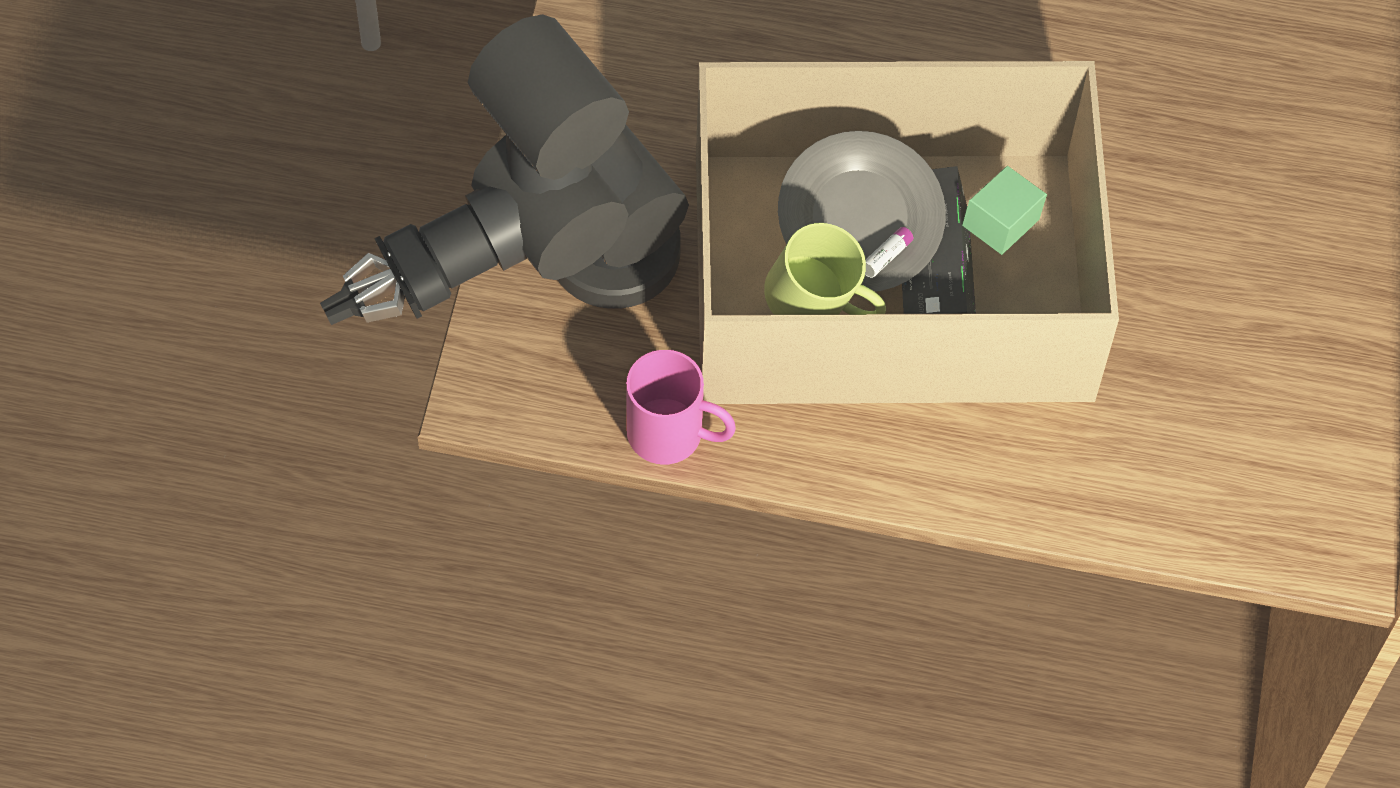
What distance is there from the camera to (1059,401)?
306.6 cm

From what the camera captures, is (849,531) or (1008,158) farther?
(849,531)

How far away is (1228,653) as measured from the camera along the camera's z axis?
3.90 meters

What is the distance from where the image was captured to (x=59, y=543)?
393.6cm

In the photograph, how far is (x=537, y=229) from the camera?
9.263 ft

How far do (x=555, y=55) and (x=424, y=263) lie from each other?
0.24 m

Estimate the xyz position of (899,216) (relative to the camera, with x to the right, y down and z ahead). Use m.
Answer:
(0.201, -0.179, 3.046)

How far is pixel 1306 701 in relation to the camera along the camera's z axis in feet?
11.34

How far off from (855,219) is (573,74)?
409 mm

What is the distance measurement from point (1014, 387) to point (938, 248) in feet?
0.52

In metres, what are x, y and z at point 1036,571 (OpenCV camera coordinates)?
(0.439, 0.232, 3.946)

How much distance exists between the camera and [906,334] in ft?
9.64

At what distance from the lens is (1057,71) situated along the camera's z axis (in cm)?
306.3

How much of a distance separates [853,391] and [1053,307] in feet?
0.79

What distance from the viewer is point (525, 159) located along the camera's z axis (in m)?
2.81

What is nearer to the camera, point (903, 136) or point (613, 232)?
point (613, 232)

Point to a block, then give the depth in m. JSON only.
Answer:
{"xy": [1004, 209], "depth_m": 3.012}

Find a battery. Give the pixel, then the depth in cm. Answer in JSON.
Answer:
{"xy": [888, 251], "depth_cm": 300.3}

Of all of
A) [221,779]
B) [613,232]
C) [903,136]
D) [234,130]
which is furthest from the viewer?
[234,130]
